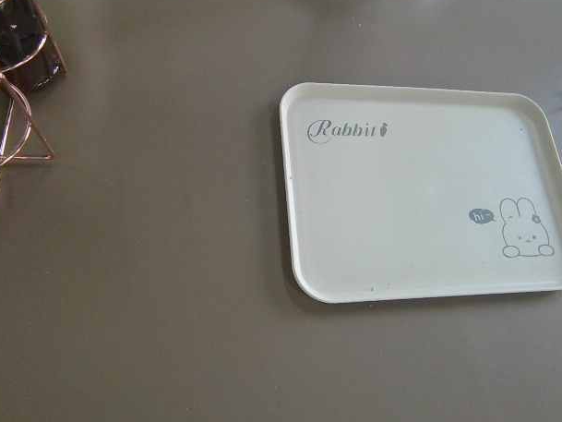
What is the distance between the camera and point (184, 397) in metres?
0.33

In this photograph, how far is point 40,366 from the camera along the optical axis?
0.32m

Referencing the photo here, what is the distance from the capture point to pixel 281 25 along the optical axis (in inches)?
18.48

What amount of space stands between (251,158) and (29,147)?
0.19 meters

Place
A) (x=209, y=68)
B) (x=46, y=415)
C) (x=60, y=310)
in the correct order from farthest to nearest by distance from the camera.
(x=209, y=68) > (x=60, y=310) > (x=46, y=415)

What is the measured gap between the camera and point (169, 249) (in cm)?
36.6

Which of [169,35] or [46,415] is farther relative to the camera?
[169,35]

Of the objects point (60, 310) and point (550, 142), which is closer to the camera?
point (60, 310)

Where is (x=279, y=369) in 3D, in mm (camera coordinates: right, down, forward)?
(-1, 130, 351)

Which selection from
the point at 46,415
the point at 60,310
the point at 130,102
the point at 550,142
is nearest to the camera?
the point at 46,415

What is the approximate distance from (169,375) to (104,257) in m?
0.11

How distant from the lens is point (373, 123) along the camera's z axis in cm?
44.8

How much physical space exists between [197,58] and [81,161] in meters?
0.15

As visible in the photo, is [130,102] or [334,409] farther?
[130,102]

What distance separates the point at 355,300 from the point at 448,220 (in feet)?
0.44

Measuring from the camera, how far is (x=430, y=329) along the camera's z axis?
0.39 meters

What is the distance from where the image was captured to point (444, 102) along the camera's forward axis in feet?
1.56

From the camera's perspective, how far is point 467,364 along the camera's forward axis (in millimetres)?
381

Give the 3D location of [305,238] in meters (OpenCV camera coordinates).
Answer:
(0.023, 0.025, 0.392)

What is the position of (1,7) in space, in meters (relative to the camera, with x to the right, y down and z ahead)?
(-0.195, -0.142, 0.298)

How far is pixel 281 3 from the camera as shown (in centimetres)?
48.0

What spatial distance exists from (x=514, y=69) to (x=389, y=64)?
16.3 cm

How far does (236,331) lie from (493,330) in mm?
237
